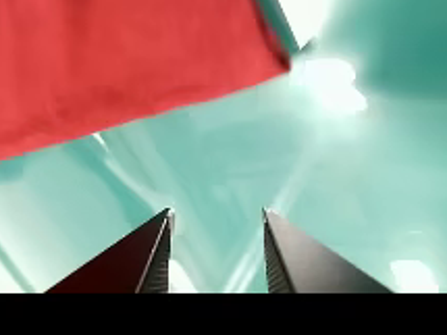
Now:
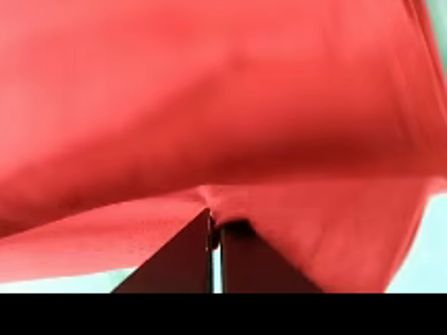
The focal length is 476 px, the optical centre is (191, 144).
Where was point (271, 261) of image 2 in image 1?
on the gripper
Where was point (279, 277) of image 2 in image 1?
on the gripper
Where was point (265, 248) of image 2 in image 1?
on the gripper
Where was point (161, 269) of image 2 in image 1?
on the gripper
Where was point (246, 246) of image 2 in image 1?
on the gripper
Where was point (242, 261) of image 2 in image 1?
on the gripper
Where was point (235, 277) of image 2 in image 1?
on the gripper
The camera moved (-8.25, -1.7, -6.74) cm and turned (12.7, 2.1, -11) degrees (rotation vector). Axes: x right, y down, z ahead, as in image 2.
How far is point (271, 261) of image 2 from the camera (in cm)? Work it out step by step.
Match in image 1: it moves with the camera, so can't triangulate
Estimated depth ≈ 14.4 cm
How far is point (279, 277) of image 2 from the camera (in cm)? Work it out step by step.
Match in image 1: it moves with the camera, so can't triangulate
Estimated depth ≈ 13.3 cm
